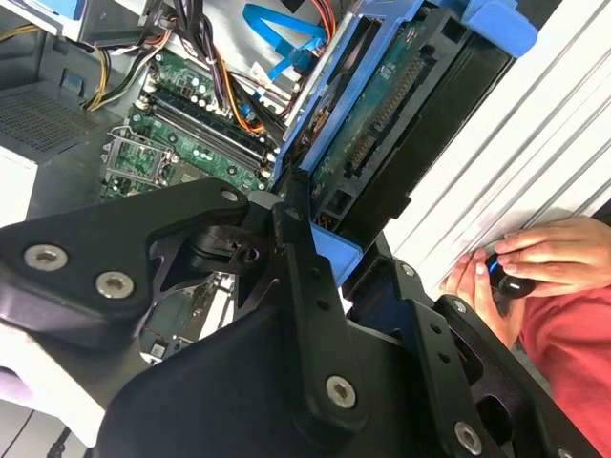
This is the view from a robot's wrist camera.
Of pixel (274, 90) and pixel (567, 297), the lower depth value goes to pixel (274, 90).
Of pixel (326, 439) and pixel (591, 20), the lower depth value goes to pixel (326, 439).
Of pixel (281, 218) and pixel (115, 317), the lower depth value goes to pixel (115, 317).
